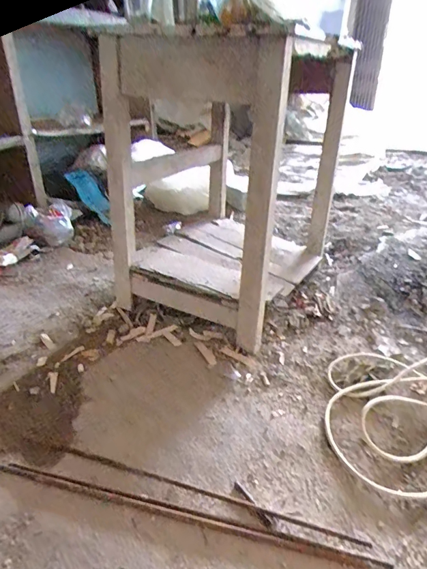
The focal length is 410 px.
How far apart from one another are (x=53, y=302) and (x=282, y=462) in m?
0.849

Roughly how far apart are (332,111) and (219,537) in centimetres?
112.1

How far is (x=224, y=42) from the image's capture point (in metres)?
0.953

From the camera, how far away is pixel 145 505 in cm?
69.1

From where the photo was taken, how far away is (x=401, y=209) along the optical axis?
2.102 meters

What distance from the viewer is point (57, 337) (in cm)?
113.0

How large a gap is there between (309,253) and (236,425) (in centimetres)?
70.2

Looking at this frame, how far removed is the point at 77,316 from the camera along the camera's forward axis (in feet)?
4.029

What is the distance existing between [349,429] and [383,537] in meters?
0.217

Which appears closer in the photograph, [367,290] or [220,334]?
[220,334]

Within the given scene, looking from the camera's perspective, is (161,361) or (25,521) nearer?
(25,521)

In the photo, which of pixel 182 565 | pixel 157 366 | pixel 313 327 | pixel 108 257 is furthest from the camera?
pixel 108 257

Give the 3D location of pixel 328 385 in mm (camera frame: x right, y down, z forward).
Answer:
(266, 232, 957)

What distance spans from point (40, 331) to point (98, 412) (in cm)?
36.3

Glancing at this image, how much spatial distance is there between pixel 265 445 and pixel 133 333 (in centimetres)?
49.8

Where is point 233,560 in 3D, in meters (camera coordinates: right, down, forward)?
(0.030, 0.412, 0.619)

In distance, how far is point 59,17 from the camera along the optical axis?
148.9 centimetres

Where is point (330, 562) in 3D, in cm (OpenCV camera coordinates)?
(17.3, 41.2, 61.4)

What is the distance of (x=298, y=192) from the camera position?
7.677ft

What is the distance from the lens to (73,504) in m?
0.697

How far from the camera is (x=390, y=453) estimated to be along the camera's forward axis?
0.786 m

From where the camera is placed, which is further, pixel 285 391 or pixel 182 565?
pixel 285 391

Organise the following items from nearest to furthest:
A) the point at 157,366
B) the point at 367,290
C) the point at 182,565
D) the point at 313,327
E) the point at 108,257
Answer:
the point at 182,565
the point at 157,366
the point at 313,327
the point at 367,290
the point at 108,257
